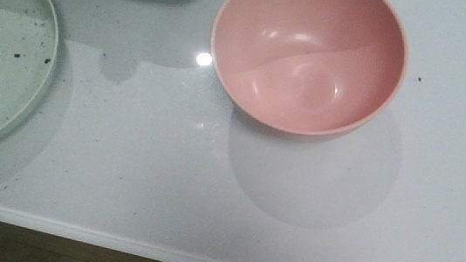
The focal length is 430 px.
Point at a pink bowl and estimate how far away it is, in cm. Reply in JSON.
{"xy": [309, 59], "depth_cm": 34.5}
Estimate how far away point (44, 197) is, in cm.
31.2
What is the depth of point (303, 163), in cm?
33.2
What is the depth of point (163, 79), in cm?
34.7
